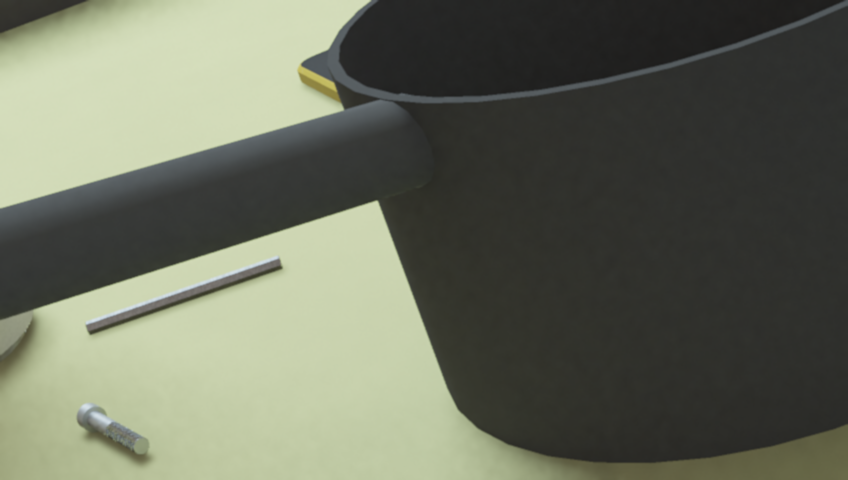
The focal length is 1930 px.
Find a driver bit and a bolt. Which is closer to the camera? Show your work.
Driver bit: pixel (184, 295), depth ≈ 62.8 cm
Bolt: pixel (110, 428), depth ≈ 54.4 cm
Compare the depths: 54.4 < 62.8
Answer: bolt
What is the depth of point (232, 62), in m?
0.882
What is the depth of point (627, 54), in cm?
57.3
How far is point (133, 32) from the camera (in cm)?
99.3
